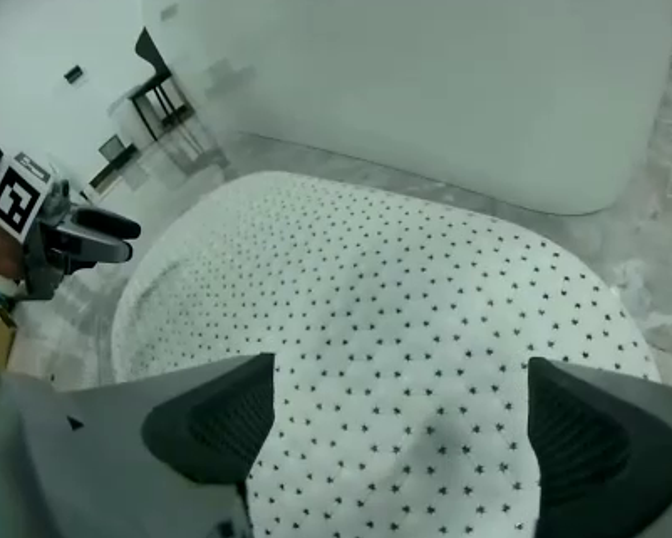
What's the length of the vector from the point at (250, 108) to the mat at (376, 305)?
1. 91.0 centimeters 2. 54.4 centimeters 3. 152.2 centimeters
2.
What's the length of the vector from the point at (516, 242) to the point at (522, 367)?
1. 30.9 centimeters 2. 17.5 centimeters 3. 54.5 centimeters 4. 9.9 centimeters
4.
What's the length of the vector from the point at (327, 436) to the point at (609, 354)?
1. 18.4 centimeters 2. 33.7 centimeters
1.
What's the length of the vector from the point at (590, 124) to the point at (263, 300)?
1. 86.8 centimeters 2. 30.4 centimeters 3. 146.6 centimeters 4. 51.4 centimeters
2.
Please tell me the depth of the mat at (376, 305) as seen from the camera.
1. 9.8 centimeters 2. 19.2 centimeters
2.
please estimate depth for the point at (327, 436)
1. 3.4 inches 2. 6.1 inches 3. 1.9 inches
2.
